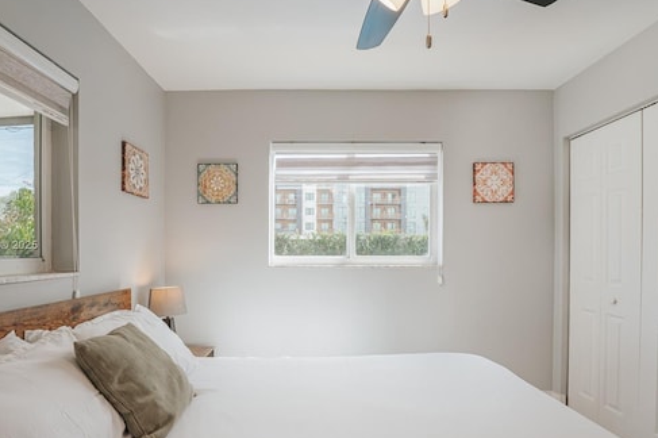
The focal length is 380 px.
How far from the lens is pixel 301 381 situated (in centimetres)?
171

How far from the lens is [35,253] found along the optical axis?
164 centimetres

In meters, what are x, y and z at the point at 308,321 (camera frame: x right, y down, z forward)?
(-0.17, 0.82, 2.99)

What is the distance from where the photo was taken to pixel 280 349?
296cm

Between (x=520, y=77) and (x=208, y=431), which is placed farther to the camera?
(x=520, y=77)

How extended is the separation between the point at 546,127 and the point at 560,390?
2.07 m

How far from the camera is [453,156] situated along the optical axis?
319 centimetres

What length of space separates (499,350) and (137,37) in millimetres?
3391

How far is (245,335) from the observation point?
295 cm

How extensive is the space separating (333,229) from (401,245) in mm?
592

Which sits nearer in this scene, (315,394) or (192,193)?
(315,394)

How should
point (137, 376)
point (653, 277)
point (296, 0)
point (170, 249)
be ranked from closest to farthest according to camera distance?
point (137, 376), point (296, 0), point (653, 277), point (170, 249)

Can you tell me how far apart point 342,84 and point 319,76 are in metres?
0.23

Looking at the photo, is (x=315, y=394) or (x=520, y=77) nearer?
(x=315, y=394)

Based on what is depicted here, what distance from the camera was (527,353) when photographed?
3106 mm

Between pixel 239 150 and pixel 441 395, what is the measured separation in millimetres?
2289

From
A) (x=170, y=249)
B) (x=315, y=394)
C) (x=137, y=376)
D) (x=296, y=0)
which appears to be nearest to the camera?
(x=137, y=376)

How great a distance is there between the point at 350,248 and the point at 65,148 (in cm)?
212

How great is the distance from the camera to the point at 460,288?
3.11 m

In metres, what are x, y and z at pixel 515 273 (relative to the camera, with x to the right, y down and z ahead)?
(1.48, 0.45, 3.16)

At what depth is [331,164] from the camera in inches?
124

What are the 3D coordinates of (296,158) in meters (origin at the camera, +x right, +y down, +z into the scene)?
(-0.28, -0.49, 3.15)

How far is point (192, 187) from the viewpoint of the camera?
3.02m
